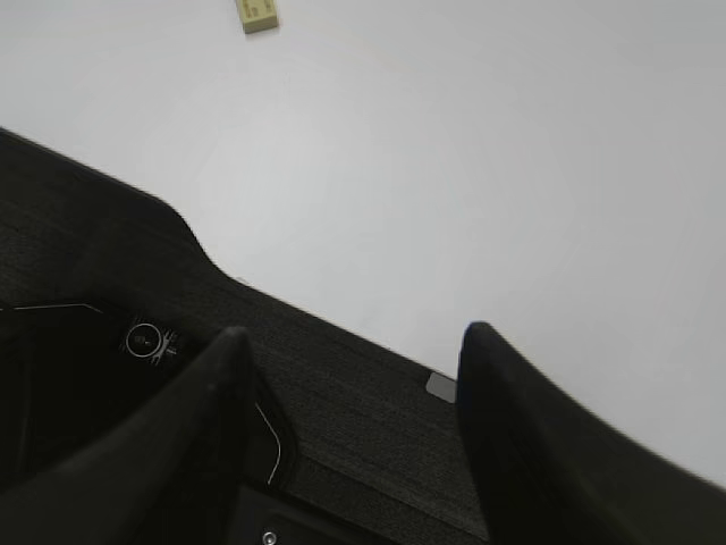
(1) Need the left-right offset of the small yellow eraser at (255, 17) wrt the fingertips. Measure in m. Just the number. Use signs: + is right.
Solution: -0.056
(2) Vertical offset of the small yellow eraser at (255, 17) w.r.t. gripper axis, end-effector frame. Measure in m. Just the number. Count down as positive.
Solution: -0.062
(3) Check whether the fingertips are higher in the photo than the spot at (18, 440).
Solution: yes
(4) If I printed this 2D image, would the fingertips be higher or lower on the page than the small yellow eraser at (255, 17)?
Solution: lower
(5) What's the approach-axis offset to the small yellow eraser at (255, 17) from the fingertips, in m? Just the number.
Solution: 0.257
